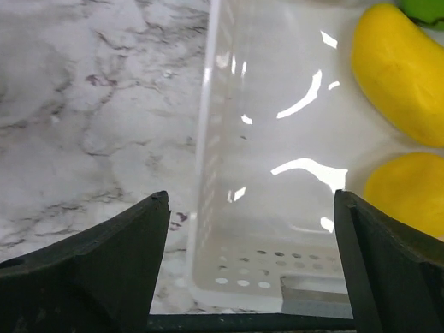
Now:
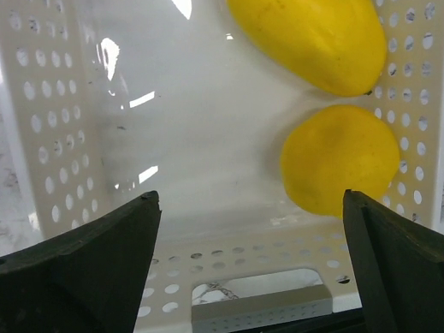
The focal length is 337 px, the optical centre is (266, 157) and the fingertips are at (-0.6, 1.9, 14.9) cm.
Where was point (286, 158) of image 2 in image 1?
[370, 187]
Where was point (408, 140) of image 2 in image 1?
out of view
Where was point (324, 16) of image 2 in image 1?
[429, 82]
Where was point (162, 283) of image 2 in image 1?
[254, 267]
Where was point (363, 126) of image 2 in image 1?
out of view
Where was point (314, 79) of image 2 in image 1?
[407, 128]
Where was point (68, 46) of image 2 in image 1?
[226, 69]
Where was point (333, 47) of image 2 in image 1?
[431, 106]
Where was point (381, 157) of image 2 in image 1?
out of view
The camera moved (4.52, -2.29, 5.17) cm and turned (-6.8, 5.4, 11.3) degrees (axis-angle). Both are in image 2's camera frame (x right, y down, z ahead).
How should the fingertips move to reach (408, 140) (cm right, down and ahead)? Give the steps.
Match in image 1: out of view, so can't triangulate
Depth by eye ≈ 20.6 cm
Right of the camera = (x - centre x) · depth / focal length = (408 - 266) · 20.6 / 337 = 8.7 cm
Down from the camera = (y - centre y) · depth / focal length = (140 - 157) · 20.6 / 337 = -1.0 cm
From the fingertips = (right, down, depth) - fingertips = (8.7, -1.0, 20.6) - (-0.6, 1.9, 14.9) = (9.3, -2.9, 5.7) cm
Between the fingers? no
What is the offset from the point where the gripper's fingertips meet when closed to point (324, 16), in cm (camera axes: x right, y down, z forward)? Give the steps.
Match in image 1: (429, 82)
Lens distortion: small
With the camera's turn undone = (429, 82) rotated by (6.8, -5.4, -11.3) degrees = (376, 15)
Parallax in x = 376 - 324 = 52 px
Pixels from centre = 376 - 266 = 110 px
Depth = (focal length · move right - pixels from centre · move ahead) / parallax = (337 · 4.52 - 110 · 5.17) / 52 = (1523.24 - 568.7) / 52 = 954.54 / 52 = 18.4 cm
Right of the camera = (x - centre x) · depth / focal length = (324 - 266) · 18.4 / 337 = 3.2 cm
Down from the camera = (y - centre y) · depth / focal length = (16 - 157) · 18.4 / 337 = -7.7 cm
From the fingertips = (right, down, depth) - fingertips = (3.2, -7.7, 18.4) - (-0.6, 1.9, 14.9) = (3.8, -9.6, 3.5) cm
Between the fingers? no
